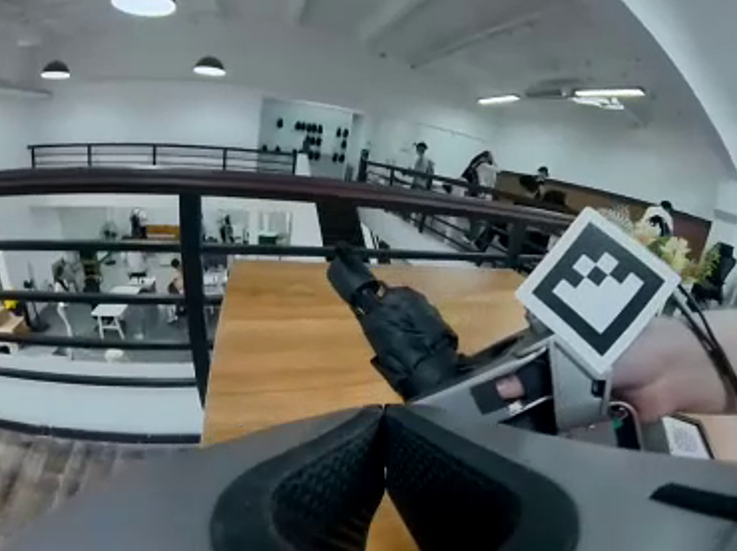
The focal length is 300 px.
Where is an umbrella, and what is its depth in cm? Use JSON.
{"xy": [399, 327], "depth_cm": 27.0}
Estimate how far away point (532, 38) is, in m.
3.859
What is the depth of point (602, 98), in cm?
422.5
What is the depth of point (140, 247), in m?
0.802
